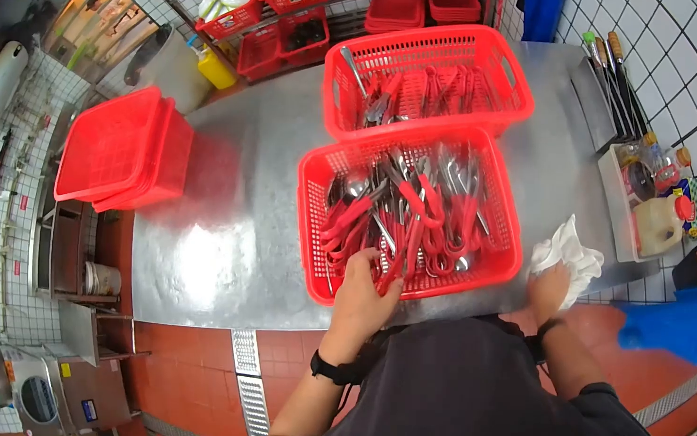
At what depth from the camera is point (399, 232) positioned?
0.564 metres

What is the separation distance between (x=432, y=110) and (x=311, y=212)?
16.12 inches

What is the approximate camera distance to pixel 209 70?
181.4 centimetres

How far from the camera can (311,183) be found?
651mm

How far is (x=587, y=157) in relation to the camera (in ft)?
1.969

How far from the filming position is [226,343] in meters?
1.636

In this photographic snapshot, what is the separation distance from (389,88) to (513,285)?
579 mm

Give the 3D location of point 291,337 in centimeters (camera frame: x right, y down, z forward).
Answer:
(-31.9, 64.1, 145.8)

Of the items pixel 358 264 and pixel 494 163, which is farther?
pixel 494 163

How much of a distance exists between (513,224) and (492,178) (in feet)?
0.367

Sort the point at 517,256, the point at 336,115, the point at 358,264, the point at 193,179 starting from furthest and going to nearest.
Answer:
1. the point at 193,179
2. the point at 336,115
3. the point at 517,256
4. the point at 358,264

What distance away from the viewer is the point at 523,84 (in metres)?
0.520

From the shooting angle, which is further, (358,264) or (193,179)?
(193,179)

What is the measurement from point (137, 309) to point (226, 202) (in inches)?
23.84

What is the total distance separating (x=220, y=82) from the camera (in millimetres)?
2017

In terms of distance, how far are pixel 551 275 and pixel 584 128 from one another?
0.480 metres

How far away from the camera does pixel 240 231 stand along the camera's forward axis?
31.47 inches

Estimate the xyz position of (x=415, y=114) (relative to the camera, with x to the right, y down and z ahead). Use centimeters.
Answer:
(17.7, -28.2, 73.5)

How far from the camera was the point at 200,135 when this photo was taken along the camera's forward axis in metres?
0.915

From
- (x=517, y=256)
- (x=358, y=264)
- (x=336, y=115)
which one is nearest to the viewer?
(x=358, y=264)

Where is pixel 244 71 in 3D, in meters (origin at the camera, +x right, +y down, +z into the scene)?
(-0.822, -1.150, 1.955)

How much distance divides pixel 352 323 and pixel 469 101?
25.57 inches
